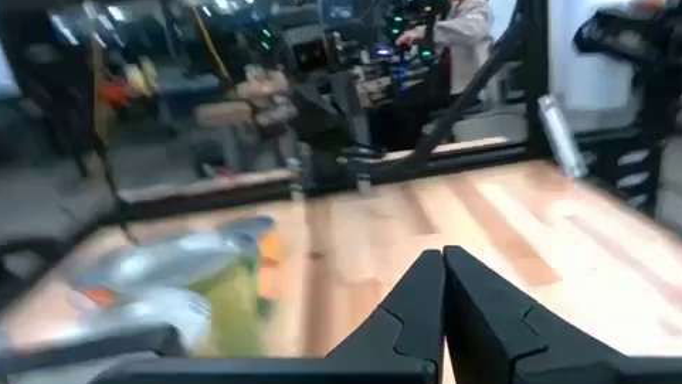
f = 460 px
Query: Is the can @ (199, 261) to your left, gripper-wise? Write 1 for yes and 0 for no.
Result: 1
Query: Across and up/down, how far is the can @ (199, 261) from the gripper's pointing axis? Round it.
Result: left 5 inches and down 3 inches
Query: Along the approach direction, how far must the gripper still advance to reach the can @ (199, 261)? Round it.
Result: 5 inches
